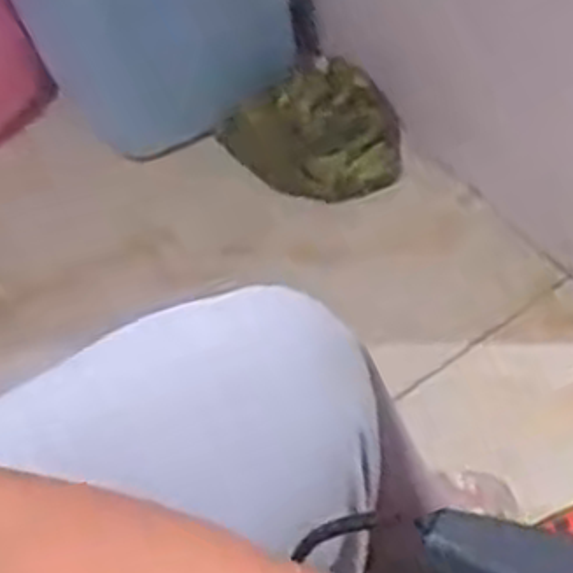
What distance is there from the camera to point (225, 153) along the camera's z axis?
1.203 metres

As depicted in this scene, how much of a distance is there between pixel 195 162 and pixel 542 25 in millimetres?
398

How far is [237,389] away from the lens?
0.548m

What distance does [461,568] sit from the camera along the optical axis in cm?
30.2

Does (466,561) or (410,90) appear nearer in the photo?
(466,561)

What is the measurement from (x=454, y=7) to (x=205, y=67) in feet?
0.865

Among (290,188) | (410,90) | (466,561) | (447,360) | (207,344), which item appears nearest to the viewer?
(466,561)

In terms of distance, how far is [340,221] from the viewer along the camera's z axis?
3.848 ft

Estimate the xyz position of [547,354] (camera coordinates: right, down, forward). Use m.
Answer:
(0.230, 0.060, 1.060)

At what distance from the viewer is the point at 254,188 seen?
1.186 meters

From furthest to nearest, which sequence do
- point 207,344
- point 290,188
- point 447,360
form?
point 290,188 > point 447,360 > point 207,344

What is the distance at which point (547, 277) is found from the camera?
1.107 m

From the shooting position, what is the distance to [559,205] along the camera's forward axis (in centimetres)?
139.7

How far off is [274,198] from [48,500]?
0.864m

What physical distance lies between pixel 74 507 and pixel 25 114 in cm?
102.0

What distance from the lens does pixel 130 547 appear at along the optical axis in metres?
0.324

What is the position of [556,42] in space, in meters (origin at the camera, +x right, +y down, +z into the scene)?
(0.291, -0.263, 1.281)

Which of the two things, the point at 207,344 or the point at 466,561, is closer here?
the point at 466,561

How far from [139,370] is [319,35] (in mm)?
760

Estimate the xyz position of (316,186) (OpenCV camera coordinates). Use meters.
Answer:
(0.029, -0.098, 1.185)

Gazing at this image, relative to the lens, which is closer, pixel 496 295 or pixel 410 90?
pixel 496 295

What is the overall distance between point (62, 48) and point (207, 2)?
0.155 meters

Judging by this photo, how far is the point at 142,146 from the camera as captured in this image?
51.63 inches
